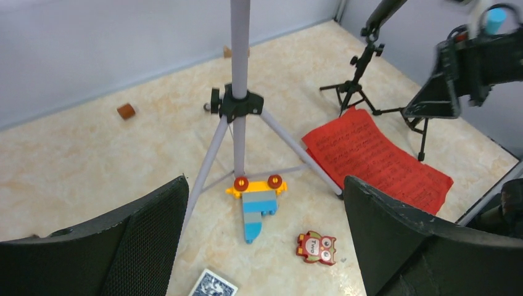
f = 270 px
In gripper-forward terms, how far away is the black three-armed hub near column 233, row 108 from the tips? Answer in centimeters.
17.8 cm forward.

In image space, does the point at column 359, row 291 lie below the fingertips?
Yes.

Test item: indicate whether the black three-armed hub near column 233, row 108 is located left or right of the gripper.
Should be left.

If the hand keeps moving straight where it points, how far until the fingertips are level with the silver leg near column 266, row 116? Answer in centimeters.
Estimated 19.5 cm.

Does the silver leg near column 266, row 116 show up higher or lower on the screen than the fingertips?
The silver leg near column 266, row 116 is higher in the frame.

